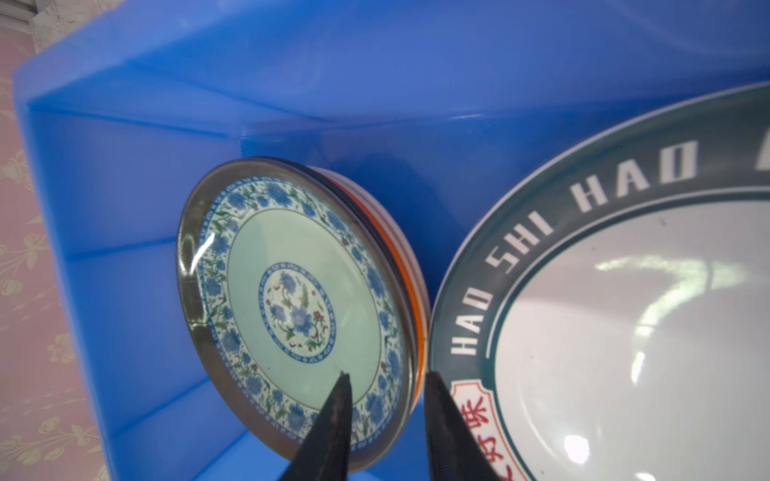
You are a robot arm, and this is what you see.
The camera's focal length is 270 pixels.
Tell me how to nudge the arm so it's aiming right at the lettered plate @ (600, 356).
Answer:
Slide 7.9 cm to the right and 0.5 cm up.
How far must you still advance to be level with the lettered plate @ (600, 356)?
Answer:
0.7 cm ahead.
